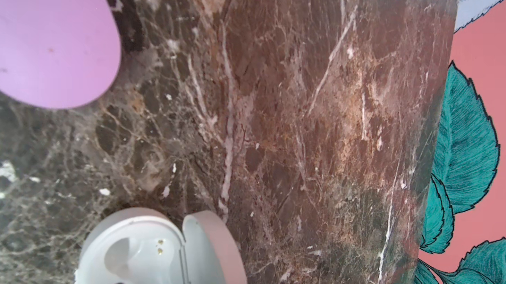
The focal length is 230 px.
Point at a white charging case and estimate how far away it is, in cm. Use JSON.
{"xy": [168, 265], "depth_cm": 10.3}
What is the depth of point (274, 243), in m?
0.190
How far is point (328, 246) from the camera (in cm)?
24.2
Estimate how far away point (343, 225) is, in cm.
25.0
